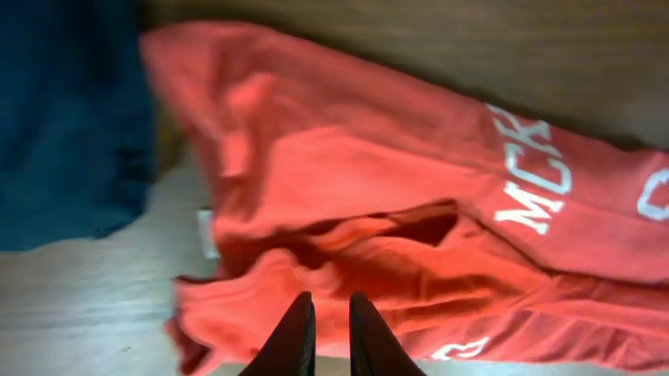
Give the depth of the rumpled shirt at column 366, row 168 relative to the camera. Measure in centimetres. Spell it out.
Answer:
sixteen centimetres
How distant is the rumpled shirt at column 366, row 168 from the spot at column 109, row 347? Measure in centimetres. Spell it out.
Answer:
twenty-three centimetres
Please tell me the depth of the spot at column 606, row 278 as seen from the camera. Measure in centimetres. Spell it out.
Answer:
twenty-three centimetres
